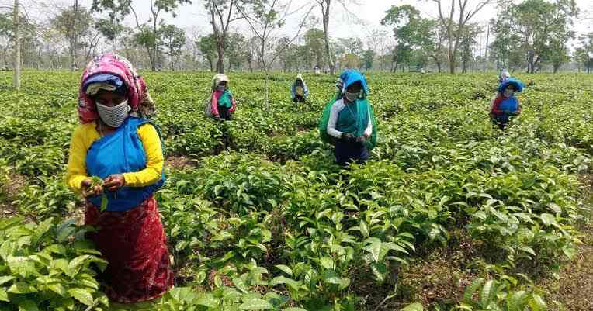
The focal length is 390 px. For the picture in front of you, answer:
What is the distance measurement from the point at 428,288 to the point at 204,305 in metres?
1.88

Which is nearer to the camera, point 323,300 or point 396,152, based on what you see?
point 323,300

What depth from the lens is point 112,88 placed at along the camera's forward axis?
2.10m

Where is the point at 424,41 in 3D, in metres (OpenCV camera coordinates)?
(16.49, -14.64, 49.50)

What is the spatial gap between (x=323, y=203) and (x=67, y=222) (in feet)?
5.96

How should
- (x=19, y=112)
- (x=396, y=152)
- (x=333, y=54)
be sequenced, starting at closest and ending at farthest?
1. (x=396, y=152)
2. (x=19, y=112)
3. (x=333, y=54)

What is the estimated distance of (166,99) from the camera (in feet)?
38.8

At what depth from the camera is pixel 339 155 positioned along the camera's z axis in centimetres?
466

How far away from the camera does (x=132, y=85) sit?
86.7 inches

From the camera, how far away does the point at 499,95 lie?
6.93m

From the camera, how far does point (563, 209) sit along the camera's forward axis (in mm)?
3525

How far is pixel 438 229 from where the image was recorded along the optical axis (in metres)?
2.85

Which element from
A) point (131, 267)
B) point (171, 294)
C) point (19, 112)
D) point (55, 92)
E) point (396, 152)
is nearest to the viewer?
point (171, 294)

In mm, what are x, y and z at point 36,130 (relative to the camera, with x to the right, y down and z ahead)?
(-4271, -409, 6344)

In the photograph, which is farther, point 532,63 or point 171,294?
point 532,63

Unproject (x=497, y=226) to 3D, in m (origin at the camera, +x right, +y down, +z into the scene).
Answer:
(1.51, 0.53, 2.89)

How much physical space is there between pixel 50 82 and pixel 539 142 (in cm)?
1874

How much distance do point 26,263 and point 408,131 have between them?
5.79 metres

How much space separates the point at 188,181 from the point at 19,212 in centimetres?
179

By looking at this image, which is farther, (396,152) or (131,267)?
(396,152)

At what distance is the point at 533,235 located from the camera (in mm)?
2854

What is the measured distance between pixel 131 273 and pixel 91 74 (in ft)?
4.02

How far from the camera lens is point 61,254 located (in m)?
2.07
